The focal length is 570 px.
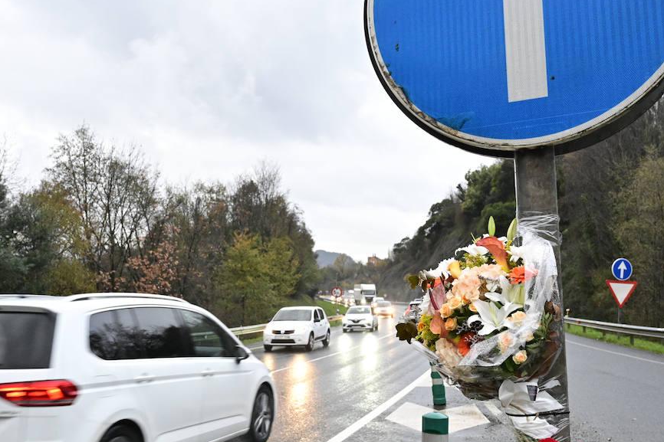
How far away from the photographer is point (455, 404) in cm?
993

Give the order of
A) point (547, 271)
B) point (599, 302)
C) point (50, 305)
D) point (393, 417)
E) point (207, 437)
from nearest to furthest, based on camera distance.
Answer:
point (547, 271)
point (50, 305)
point (207, 437)
point (393, 417)
point (599, 302)

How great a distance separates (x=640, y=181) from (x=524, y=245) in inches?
1195

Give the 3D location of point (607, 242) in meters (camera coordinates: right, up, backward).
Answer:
(19.37, -1.50, -40.86)

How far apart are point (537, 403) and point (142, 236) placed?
3195cm

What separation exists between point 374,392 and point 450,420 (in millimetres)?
2773

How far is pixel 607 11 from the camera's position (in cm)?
201

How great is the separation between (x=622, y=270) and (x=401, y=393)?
11546 mm

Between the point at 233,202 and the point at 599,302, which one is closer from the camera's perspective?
the point at 599,302

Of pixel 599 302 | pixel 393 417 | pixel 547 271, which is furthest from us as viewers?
pixel 599 302

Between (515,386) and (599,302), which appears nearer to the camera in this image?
(515,386)

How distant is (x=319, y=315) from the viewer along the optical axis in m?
23.7

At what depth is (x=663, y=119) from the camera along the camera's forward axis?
36676mm

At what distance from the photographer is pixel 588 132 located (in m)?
2.02

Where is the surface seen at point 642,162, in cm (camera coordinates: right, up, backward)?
(1612, 304, -3013)

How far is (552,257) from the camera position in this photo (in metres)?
2.06

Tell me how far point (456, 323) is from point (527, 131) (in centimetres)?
76

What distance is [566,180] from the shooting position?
48.9m

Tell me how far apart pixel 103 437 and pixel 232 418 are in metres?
2.03

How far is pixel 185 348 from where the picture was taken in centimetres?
578

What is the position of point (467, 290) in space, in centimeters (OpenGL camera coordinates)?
(49, -25, -208)

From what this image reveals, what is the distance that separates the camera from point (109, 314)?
499cm

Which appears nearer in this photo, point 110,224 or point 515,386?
point 515,386
